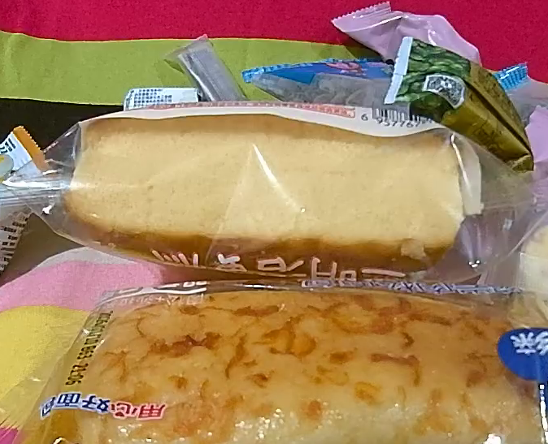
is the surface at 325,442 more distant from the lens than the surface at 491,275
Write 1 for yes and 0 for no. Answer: 0
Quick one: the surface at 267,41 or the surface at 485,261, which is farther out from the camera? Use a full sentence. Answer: Between the surface at 485,261 and the surface at 267,41, the more distant from the lens is the surface at 267,41.
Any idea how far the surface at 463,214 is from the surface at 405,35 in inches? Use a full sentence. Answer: The surface at 405,35 lies at a distance from the surface at 463,214 of about 5.4 in.
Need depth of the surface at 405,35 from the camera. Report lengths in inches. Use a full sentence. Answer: The distance from the camera to the surface at 405,35 is 9.0 in.
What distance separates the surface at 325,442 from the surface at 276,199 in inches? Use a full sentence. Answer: The straight-line distance between the surface at 325,442 and the surface at 276,199 is 2.6 in.
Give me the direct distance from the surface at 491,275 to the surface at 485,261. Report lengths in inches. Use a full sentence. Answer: Going straight from the surface at 491,275 to the surface at 485,261 covers 0.2 in.
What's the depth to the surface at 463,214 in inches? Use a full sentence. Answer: The estimated depth of the surface at 463,214 from the camera is 5.1 in.
